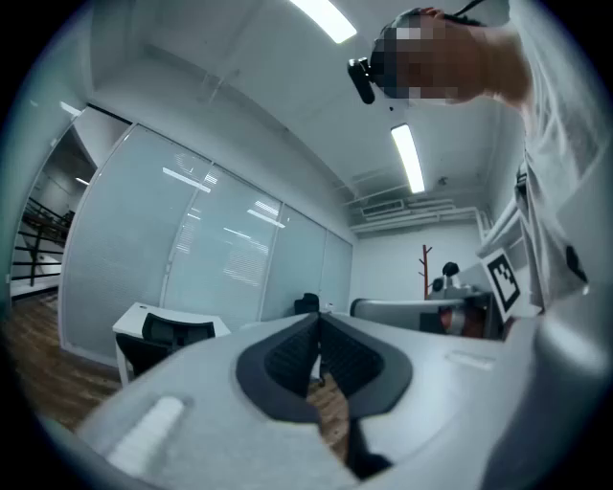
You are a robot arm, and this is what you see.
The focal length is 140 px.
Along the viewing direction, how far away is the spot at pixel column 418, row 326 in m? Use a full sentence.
The photo places the spot at pixel column 418, row 326 at a depth of 0.10 meters.

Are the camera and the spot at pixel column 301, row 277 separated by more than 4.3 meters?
No

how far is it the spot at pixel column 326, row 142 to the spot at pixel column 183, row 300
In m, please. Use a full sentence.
The straight-line distance between the spot at pixel column 326, row 142 and the spot at pixel column 183, row 300 is 3.25 meters.

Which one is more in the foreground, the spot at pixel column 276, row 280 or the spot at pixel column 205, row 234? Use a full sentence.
Of the spot at pixel column 276, row 280 and the spot at pixel column 205, row 234, the shallower in depth is the spot at pixel column 205, row 234.

